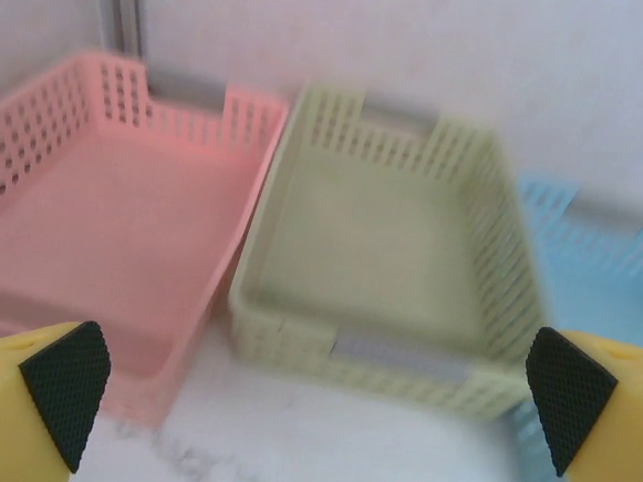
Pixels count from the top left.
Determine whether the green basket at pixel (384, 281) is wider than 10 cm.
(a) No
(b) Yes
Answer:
(b) Yes
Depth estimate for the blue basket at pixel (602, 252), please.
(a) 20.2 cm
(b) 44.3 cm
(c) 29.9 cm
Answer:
(b) 44.3 cm
